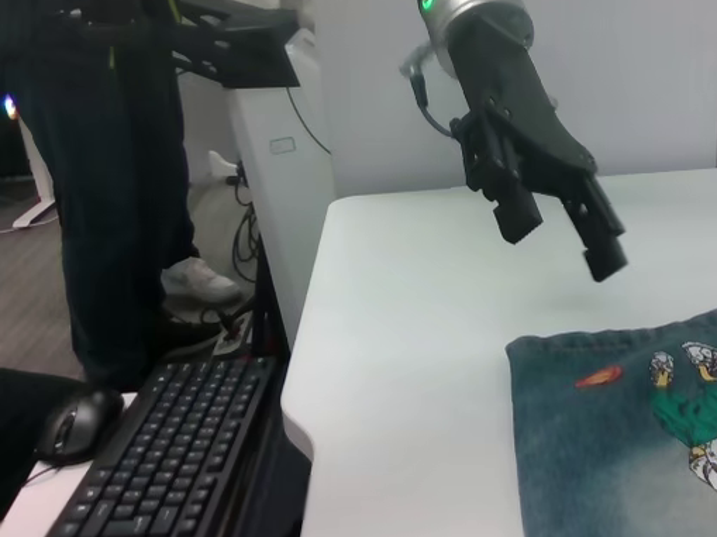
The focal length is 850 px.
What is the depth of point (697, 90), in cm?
81.7
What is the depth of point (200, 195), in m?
2.793
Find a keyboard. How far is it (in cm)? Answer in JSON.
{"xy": [148, 505], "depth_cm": 69.3}
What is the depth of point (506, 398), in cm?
46.8
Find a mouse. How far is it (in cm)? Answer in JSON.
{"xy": [79, 424], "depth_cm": 79.1}
